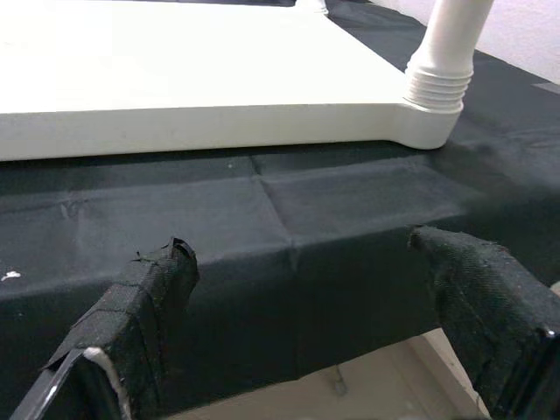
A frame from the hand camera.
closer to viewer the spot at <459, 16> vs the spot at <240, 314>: spot at <240, 314>
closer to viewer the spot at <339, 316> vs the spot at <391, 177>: spot at <339, 316>
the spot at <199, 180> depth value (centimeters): 24.5
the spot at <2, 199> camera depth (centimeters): 21.5
